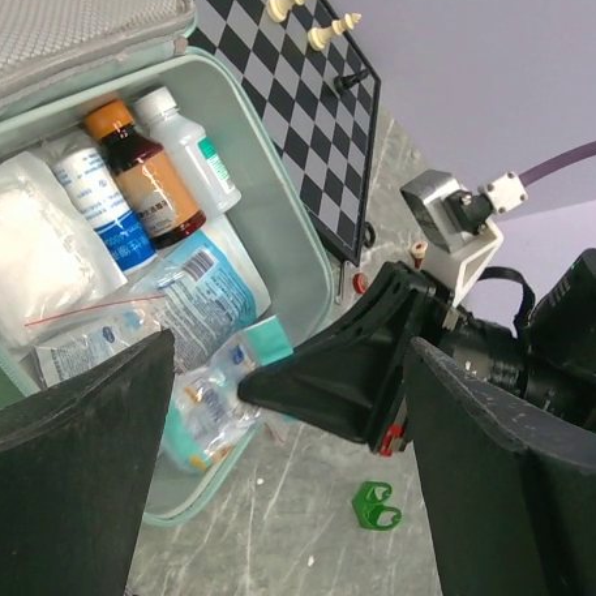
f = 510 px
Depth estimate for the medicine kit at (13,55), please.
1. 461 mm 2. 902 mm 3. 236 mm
3.

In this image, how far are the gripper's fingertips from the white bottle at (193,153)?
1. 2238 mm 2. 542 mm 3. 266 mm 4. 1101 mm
3.

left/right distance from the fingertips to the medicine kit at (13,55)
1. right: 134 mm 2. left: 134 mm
2.

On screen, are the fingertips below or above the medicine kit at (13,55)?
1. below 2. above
1.

